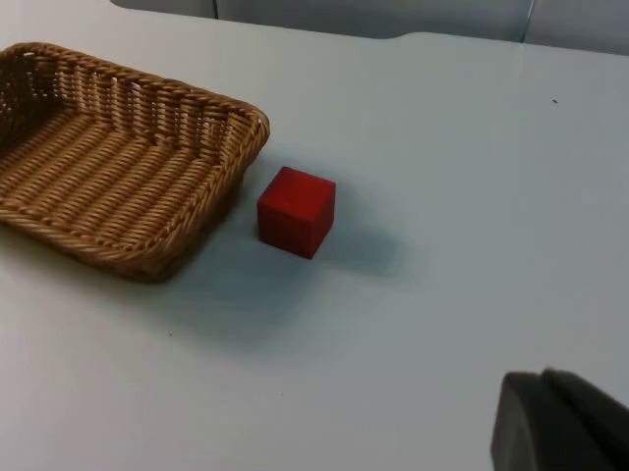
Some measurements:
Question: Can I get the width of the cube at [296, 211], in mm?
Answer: Roughly 67 mm

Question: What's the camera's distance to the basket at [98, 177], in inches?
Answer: Roughly 22 in

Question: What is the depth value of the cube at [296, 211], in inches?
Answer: Roughly 19 in

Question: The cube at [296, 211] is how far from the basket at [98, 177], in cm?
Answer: Roughly 21 cm

